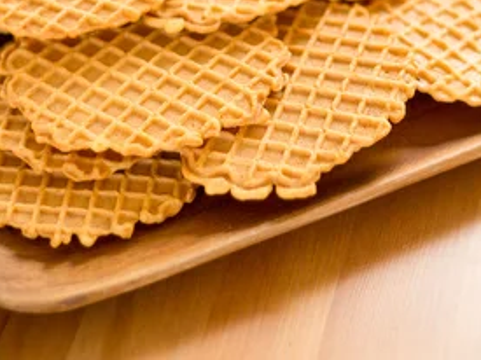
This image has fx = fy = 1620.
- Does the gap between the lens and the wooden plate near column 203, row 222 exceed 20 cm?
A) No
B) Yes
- B)
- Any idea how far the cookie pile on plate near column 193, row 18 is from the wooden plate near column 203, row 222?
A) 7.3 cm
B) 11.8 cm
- A)
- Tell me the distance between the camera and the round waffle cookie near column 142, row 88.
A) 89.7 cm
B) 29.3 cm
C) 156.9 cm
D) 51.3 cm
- D)
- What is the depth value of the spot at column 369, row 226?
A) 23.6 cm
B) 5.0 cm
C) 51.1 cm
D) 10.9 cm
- C)
